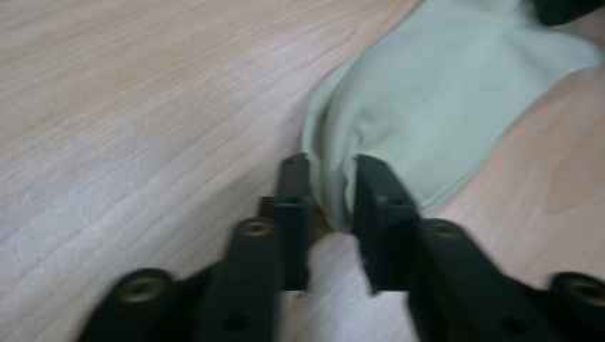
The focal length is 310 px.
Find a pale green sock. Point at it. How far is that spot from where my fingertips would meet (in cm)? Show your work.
Where the fingertips would meet: at (328, 191), depth ≈ 11.4 cm
Pale green sock: at (417, 106), depth ≈ 13.4 cm
Ahead = object depth - fingertip depth = 13.4 - 11.4 = 2.0 cm
Right of the fingertips ≈ 4.0 cm
Down from the fingertips ≈ -3.6 cm
Total distance = √(ahead² + right² + down²) = √(2.0² + 4.0² + (-3.6)²) = 5.7 cm
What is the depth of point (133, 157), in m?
0.117
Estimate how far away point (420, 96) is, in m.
0.137
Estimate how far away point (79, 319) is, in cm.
9.8
